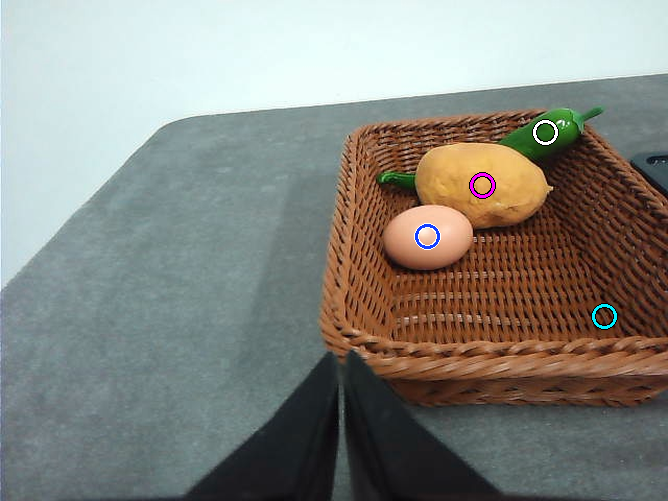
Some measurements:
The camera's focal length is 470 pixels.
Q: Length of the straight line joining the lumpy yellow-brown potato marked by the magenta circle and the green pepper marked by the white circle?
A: ~3.4 in
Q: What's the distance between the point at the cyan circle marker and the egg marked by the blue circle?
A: ~4.4 in
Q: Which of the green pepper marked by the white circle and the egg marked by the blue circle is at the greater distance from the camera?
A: the green pepper
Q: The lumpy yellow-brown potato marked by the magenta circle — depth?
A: ~12.8 in
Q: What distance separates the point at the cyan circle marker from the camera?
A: ~10.9 in
